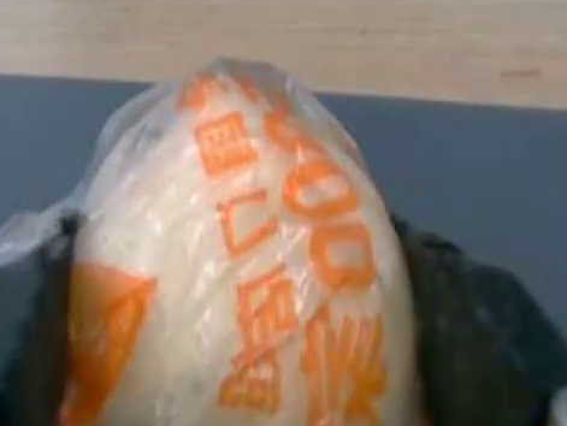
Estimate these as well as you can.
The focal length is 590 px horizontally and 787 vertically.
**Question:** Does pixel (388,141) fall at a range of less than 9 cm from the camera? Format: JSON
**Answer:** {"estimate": false}

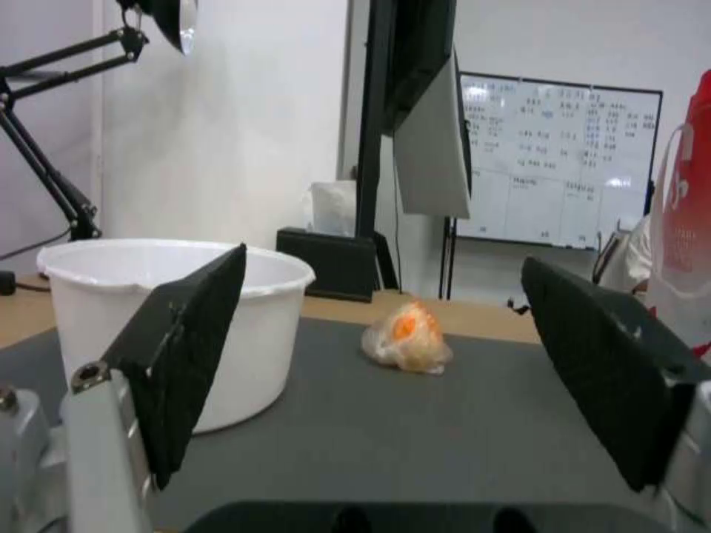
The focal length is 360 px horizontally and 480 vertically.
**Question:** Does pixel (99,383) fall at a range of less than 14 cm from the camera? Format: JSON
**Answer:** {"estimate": true}

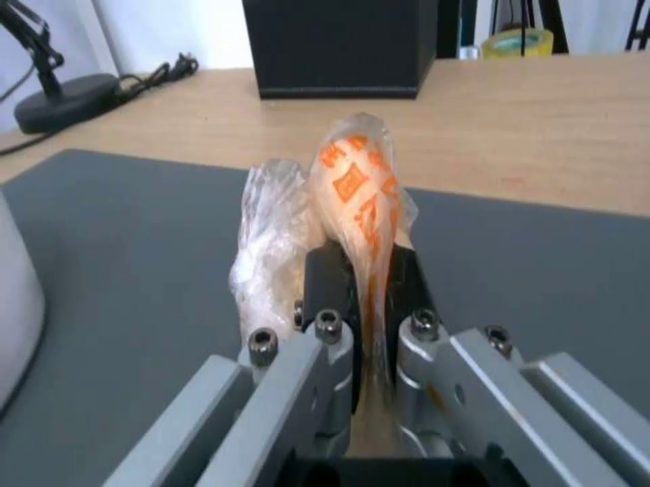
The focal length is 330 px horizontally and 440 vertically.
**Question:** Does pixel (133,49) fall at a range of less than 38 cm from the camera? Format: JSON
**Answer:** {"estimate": false}

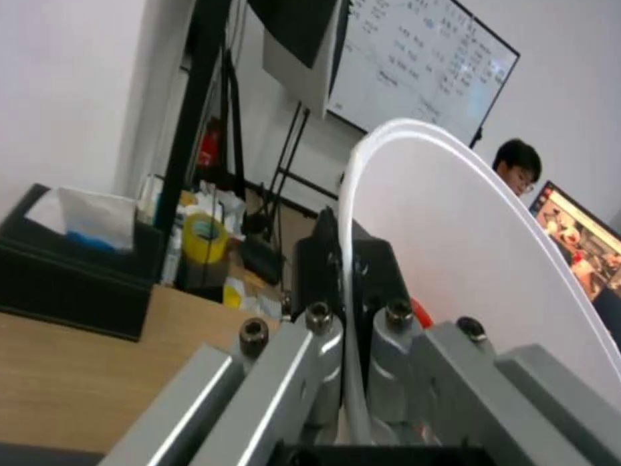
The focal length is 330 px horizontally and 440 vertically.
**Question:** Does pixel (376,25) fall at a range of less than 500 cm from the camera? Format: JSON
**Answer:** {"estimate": true}

